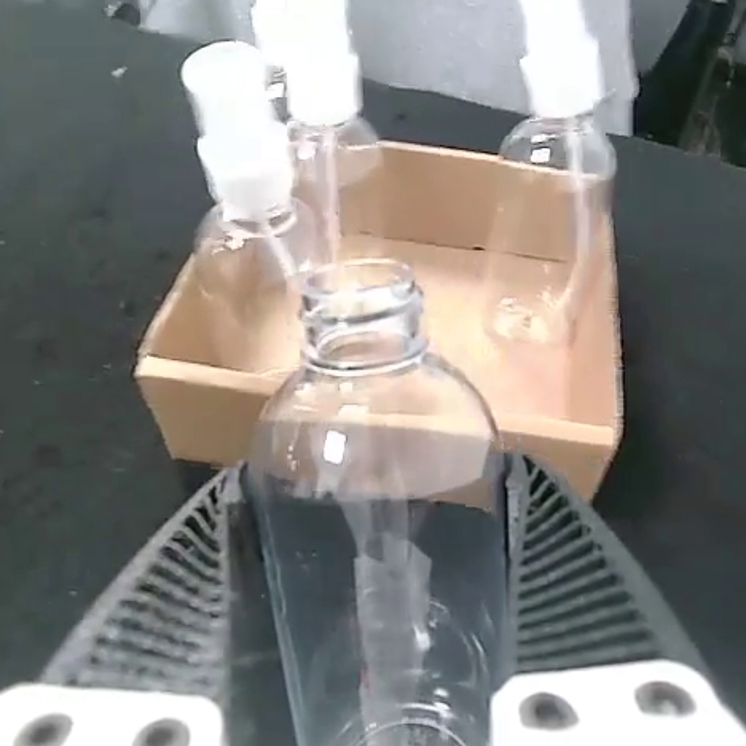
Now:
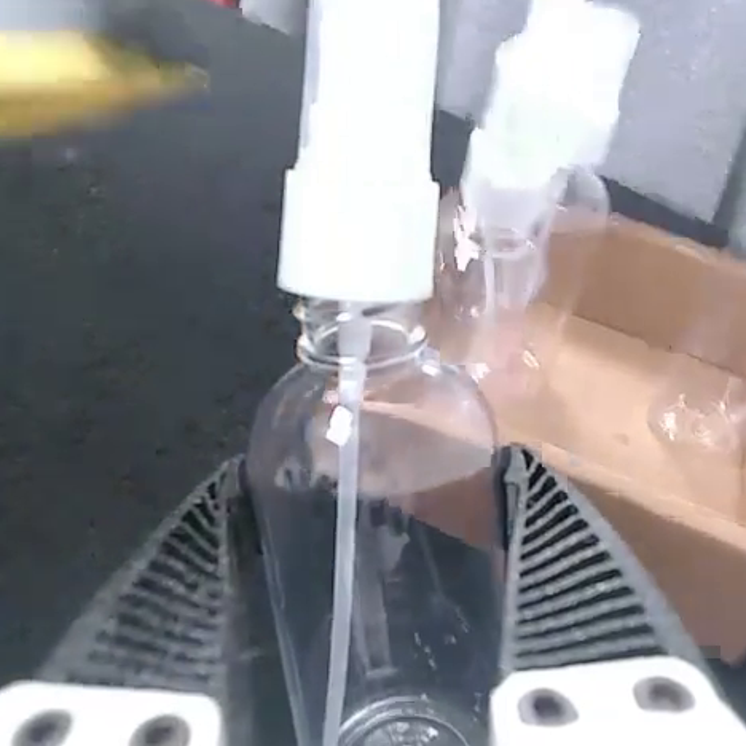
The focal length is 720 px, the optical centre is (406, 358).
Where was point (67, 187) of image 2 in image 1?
out of view
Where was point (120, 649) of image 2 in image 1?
on the gripper
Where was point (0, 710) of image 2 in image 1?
on the gripper
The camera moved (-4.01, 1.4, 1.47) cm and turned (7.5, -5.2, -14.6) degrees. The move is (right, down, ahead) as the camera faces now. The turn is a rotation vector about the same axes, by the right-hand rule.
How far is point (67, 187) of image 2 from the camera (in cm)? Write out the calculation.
In image 1: out of view, so can't triangulate
Depth ≈ 36.7 cm
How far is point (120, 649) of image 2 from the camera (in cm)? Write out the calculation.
In image 1: it moves with the camera, so can't triangulate
Depth ≈ 8.3 cm
